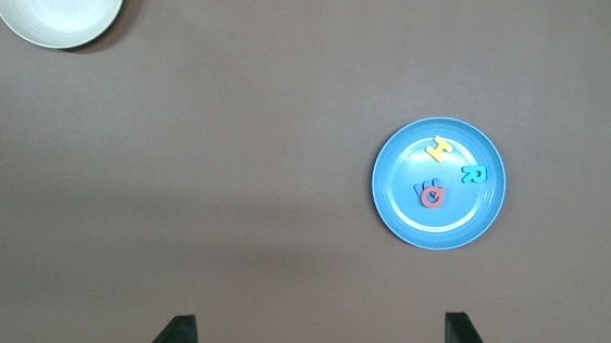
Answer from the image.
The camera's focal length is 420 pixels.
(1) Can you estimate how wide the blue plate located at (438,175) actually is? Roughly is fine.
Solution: I'd say 20 cm.
